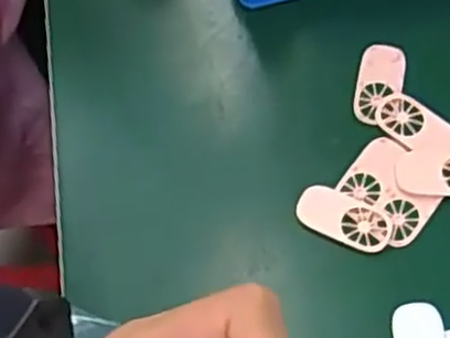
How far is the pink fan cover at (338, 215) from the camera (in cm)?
45.7
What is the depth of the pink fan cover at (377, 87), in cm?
49.0
